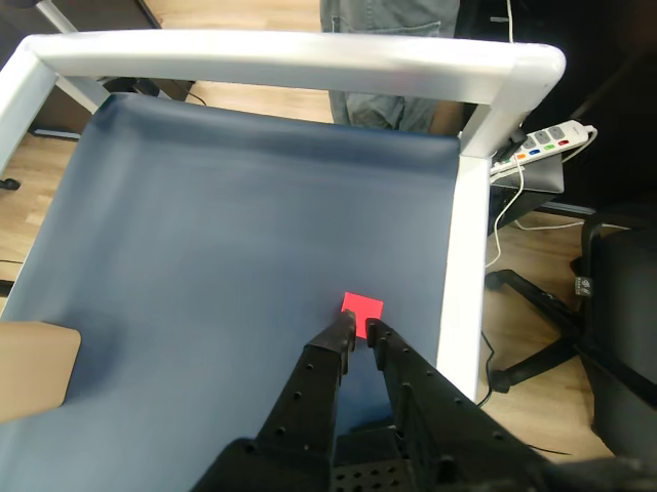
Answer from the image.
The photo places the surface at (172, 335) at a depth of 203 mm.
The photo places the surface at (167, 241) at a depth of 224 mm.
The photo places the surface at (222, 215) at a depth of 227 mm.
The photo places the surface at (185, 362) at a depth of 197 mm.
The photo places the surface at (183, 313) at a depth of 207 mm.
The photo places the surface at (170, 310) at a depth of 209 mm.
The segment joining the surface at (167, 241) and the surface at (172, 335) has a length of 81 mm.
